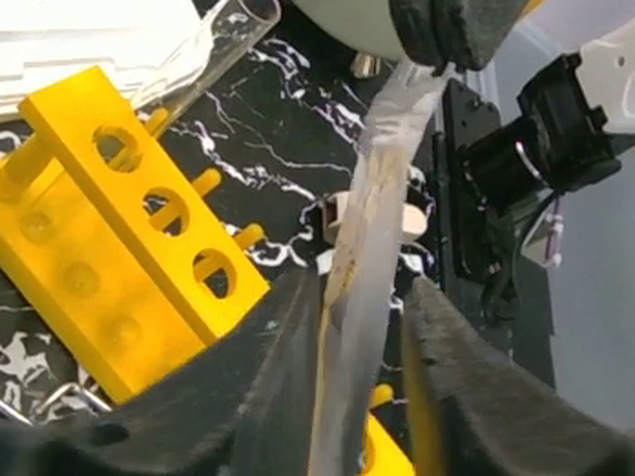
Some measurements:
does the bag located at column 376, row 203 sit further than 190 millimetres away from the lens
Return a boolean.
false
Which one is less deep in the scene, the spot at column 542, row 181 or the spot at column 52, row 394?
the spot at column 52, row 394
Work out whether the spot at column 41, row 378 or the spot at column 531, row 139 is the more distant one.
the spot at column 531, row 139
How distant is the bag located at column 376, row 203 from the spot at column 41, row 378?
281 millimetres
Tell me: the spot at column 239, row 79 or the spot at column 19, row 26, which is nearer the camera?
the spot at column 19, row 26
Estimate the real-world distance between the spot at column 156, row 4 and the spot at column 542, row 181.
317 millimetres
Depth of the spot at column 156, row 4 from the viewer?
474 millimetres
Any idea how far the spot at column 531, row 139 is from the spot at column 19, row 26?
370 millimetres
